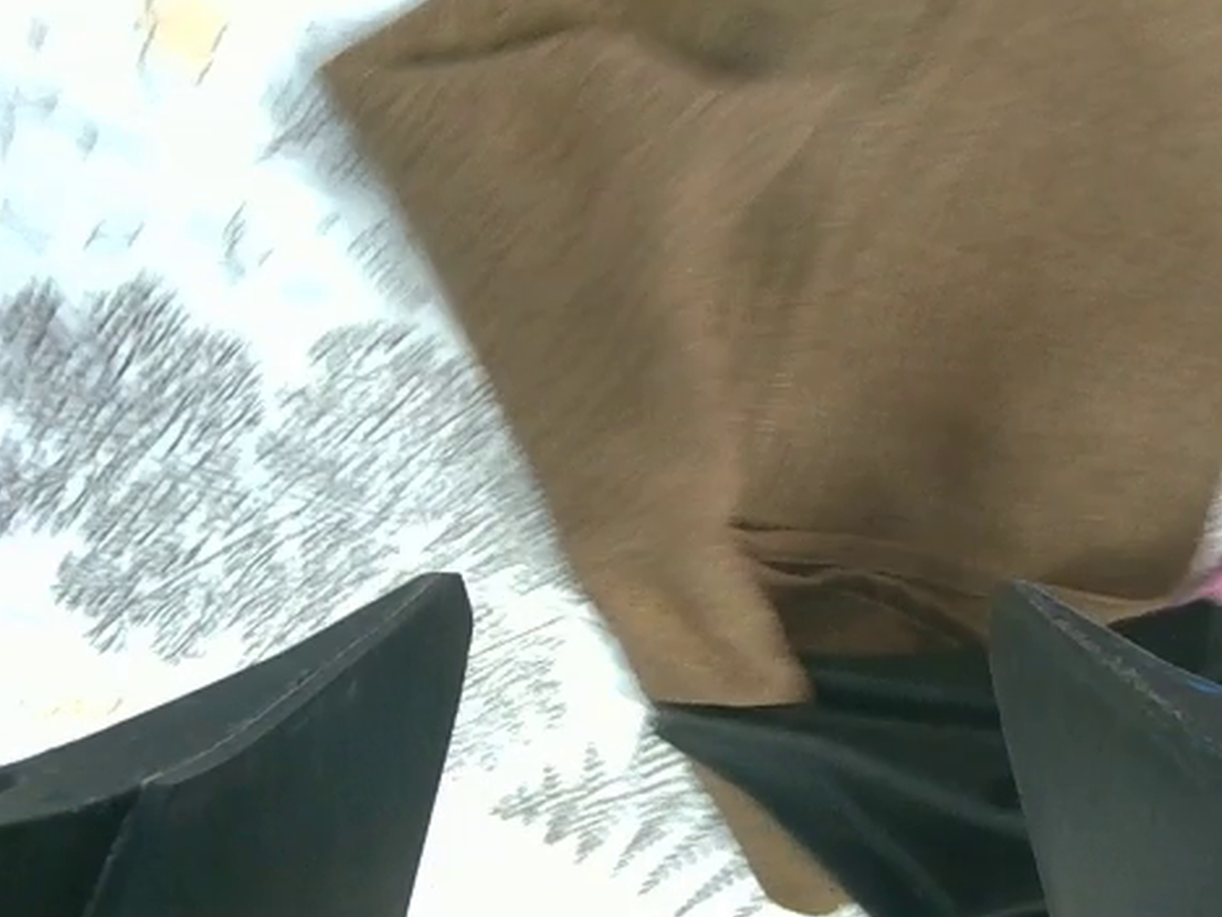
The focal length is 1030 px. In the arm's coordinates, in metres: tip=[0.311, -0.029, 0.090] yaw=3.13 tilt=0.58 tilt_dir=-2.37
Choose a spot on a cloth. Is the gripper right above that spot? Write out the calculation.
Cloth: at (878, 202)
Where the gripper would land: (588, 432)
Error right in the picture ≈ 0.066 m
Error up in the picture ≈ 0.038 m
Picture right, in the arm's axes = (cos(yaw), sin(yaw)) = (cos(3.13), sin(3.13)) = (-1.000, 0.012)
Picture up, in the arm's axes = (-sin(yaw), cos(yaw)) = (-0.012, -1.000)
Move = error right × picture right + error up × picture up = 0.066 × (-1.000, 0.012) + 0.038 × (-0.012, -1.000) = (-0.066, -0.037) m
Target = tip + move = (0.311, -0.029) + (-0.066, -0.037) = (0.245, -0.066) m
Distance to move = √((-0.066)² + (-0.037)²) = 0.076 m
Lined up (within 0.02 m)? 0.076 ≥ 0.02, so no
